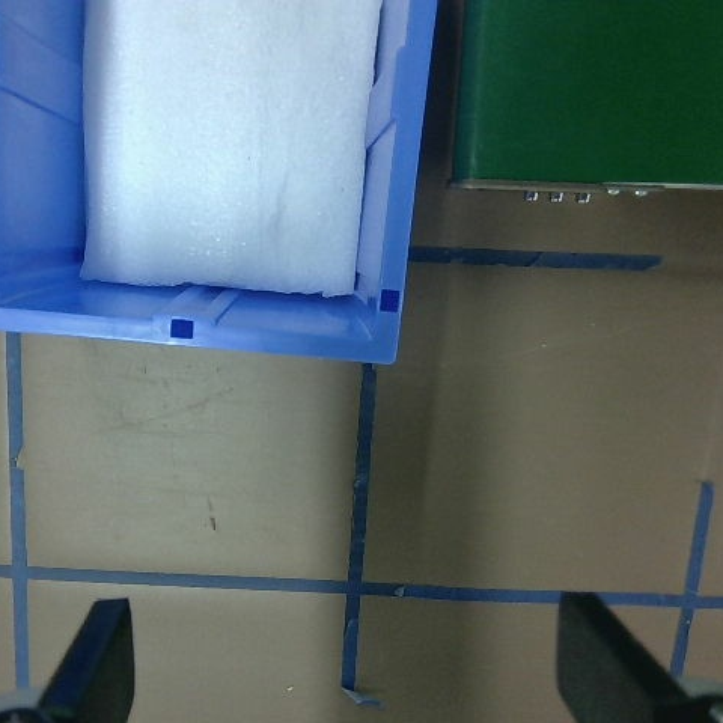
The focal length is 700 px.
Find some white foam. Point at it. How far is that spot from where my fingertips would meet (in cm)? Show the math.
Where the fingertips would meet: pixel (339, 614), depth ≈ 16.0 cm
White foam: pixel (226, 106), depth ≈ 40.3 cm
Forward = object depth − fingertip depth = 40.3 − 16.0 = 24.3 cm
Right of the fingertips ≈ -4.6 cm
Down from the fingertips ≈ -20.7 cm
Total distance = √(forward² + right² + down²) = √(24.3² + (-4.6)² + (-20.7)²) = 32.3 cm
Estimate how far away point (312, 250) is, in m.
0.418
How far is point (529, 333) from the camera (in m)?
0.460
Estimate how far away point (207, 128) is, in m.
0.406
